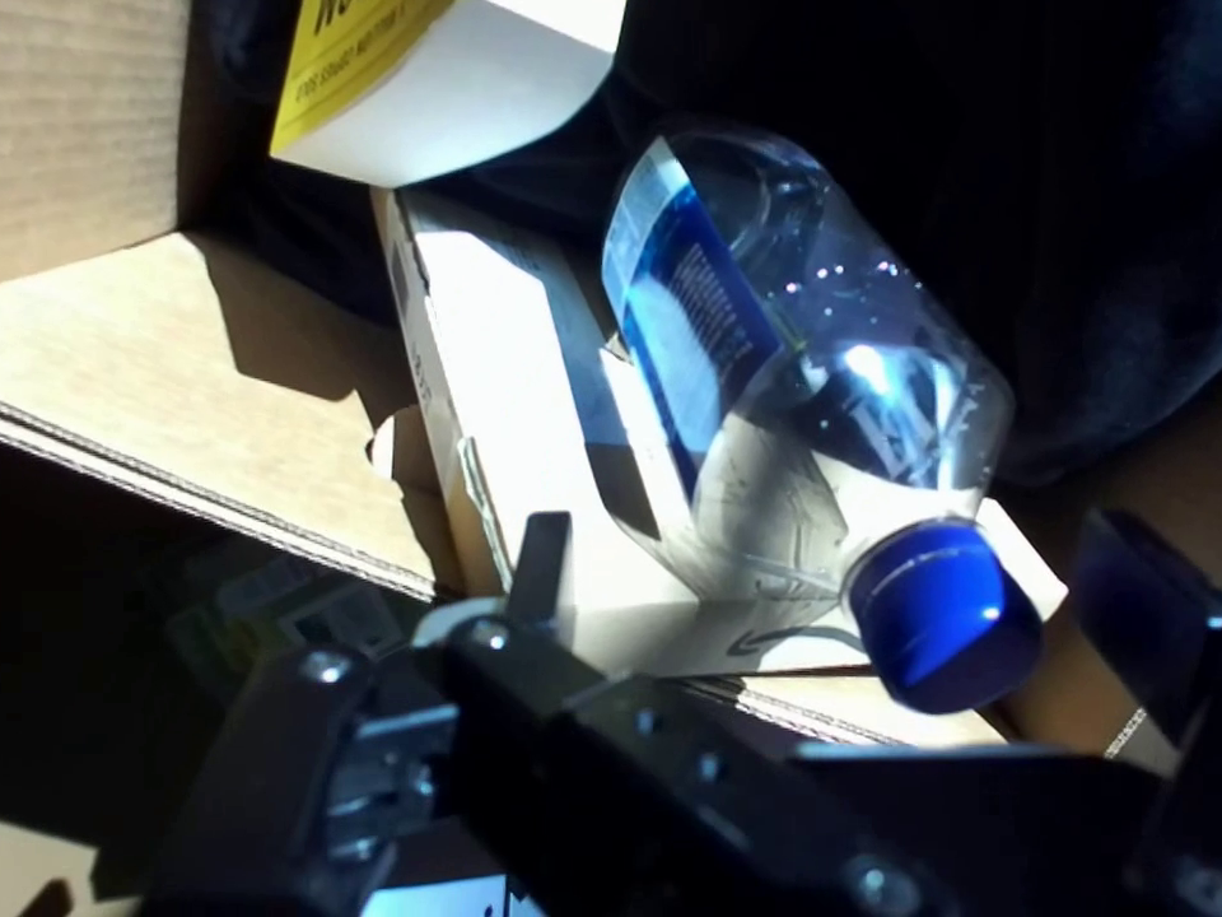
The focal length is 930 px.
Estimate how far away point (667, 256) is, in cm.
23.3
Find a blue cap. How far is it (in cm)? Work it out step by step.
Pixel: (950, 625)
Edge pixels: (887, 538), (994, 698)
Size in the image = √((994 − 887)² + (698 − 538)²) = 192 px
Actual size ≈ 3.3 cm
Distance = focal length × actual size / size in the image = 930 × 3.3 / 192 = 16.0 cm
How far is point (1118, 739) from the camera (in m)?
0.243
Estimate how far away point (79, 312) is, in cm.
24.7
